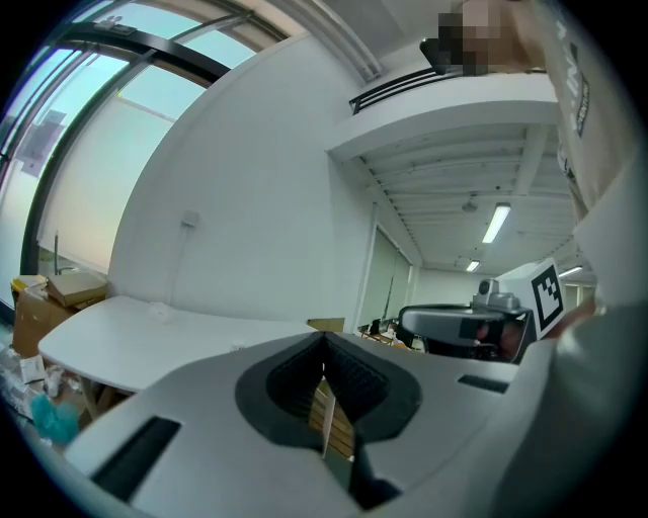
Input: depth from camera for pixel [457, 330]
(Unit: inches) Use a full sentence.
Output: The distance from the camera to pixel [457, 330] is 4.6 in.
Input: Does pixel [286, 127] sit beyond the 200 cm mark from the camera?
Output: Nope
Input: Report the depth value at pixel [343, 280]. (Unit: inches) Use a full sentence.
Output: The z-distance from the camera to pixel [343, 280] is 65.6 in.
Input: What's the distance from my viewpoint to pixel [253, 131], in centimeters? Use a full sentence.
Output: In this image, the depth of pixel [253, 131] is roughly 83.9 cm.
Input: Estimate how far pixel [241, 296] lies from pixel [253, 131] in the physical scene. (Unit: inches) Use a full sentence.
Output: Pixel [241, 296] lies at a distance from pixel [253, 131] of about 45.7 in.
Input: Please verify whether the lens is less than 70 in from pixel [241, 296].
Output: Yep
